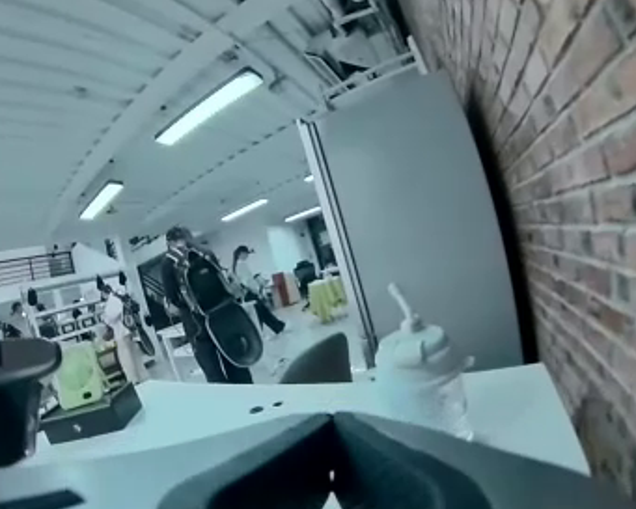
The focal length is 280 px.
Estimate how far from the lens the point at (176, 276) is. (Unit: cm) 180.9 cm
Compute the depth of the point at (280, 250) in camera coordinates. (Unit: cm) 468.2 cm
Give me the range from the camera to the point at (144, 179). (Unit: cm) 377.3 cm
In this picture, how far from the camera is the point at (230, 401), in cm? 58.9 cm
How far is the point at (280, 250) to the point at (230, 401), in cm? 413.2 cm
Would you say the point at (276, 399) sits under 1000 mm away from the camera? Yes
